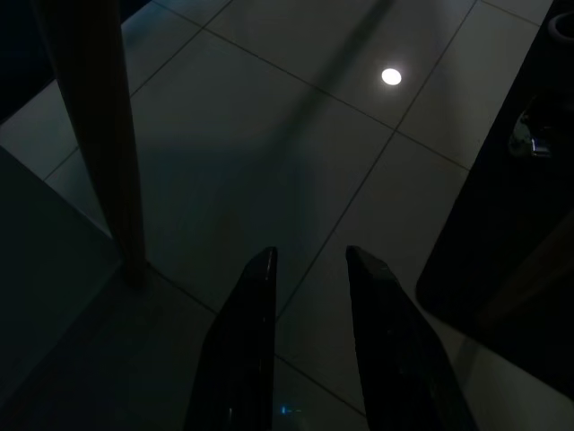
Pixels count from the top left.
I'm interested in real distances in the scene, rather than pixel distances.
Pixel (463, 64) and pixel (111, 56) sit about 930mm from each other.
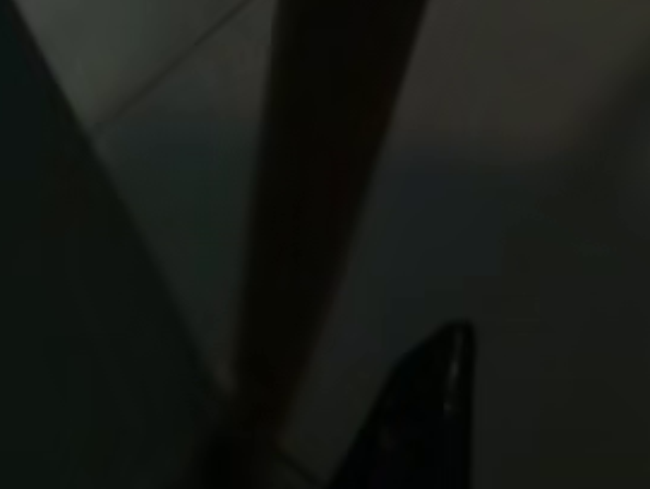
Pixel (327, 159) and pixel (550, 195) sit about 490mm from each other.
